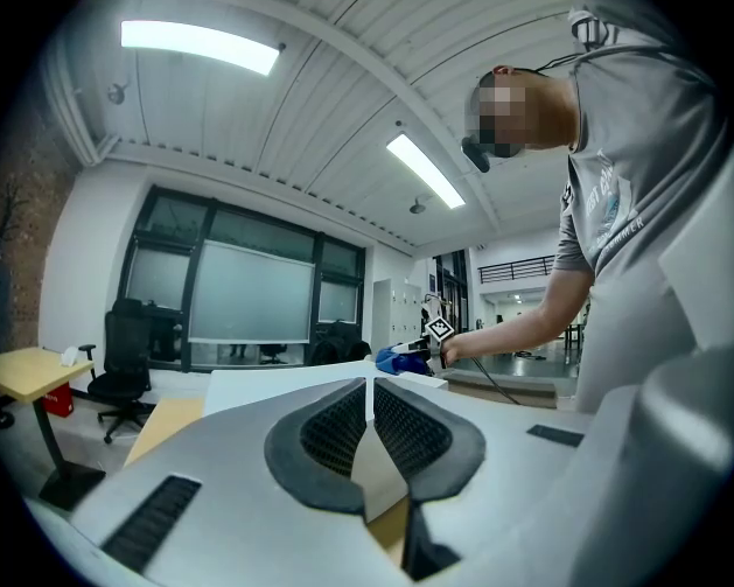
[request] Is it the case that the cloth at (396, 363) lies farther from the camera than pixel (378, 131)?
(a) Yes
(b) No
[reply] (b)
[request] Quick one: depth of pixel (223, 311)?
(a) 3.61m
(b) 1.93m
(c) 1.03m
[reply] (b)
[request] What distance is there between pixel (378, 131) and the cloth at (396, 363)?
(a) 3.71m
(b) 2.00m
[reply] (b)
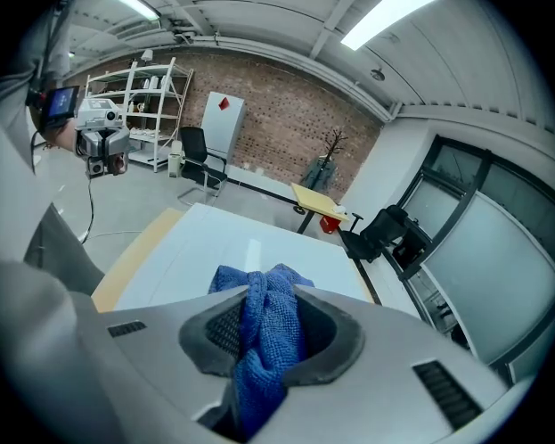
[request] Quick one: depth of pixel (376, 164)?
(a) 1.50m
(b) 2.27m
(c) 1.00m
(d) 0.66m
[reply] (b)
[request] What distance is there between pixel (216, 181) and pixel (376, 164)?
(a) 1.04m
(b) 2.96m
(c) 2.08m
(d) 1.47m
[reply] (b)
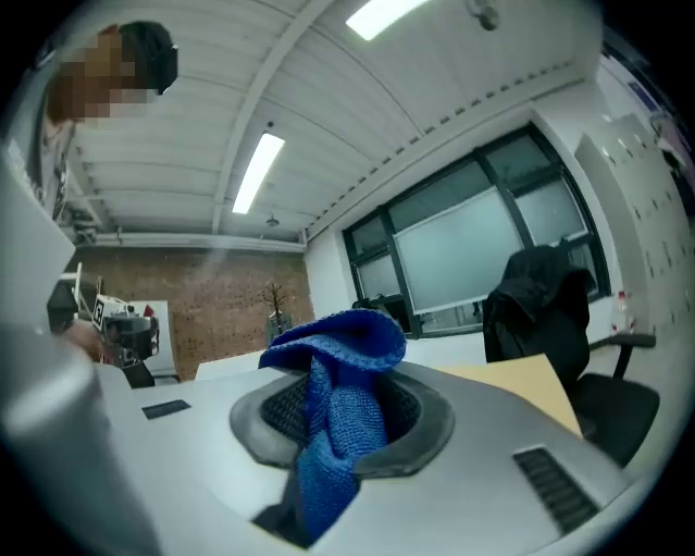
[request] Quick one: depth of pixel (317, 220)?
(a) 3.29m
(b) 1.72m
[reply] (a)
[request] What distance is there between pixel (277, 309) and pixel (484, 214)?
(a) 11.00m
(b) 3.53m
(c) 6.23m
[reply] (b)
